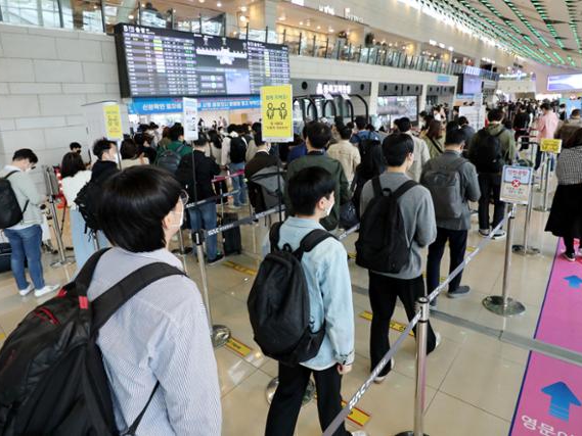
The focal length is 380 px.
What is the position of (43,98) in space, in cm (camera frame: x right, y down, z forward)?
(-475, -230, 738)

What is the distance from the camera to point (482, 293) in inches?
160

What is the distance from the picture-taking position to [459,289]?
404cm

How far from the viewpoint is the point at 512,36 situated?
90.5 feet

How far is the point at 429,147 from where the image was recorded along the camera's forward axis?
18.6 feet

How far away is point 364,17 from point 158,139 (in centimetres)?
1246

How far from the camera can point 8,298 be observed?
453 cm

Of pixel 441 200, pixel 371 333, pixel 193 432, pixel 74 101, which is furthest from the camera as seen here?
pixel 74 101

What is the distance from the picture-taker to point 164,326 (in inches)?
38.9

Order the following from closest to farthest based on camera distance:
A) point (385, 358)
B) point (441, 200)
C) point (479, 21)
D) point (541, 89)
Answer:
point (385, 358)
point (441, 200)
point (479, 21)
point (541, 89)

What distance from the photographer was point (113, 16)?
320 inches

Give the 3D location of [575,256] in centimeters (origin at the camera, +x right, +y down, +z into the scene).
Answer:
(367, 50, 482)

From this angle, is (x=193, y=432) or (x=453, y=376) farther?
(x=453, y=376)

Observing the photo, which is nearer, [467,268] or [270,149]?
[467,268]

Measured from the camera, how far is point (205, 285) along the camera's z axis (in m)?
3.35

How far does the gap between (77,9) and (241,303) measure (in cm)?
724

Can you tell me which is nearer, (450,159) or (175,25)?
(450,159)

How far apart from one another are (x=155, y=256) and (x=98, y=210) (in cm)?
21

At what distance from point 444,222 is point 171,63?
7.55 meters

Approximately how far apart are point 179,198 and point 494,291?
3.98 metres

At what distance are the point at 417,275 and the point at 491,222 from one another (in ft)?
14.2

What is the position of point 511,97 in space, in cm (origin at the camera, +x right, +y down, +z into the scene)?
(2111, -1153, 3579)

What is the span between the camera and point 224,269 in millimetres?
5035
